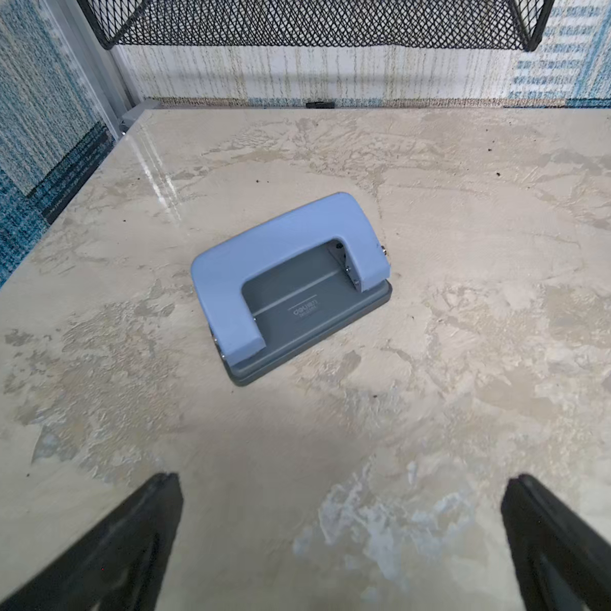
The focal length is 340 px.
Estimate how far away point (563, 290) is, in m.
0.211
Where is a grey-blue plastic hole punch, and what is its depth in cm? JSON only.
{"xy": [294, 278], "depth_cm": 20.3}
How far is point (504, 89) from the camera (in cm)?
36.7
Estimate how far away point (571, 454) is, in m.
0.157
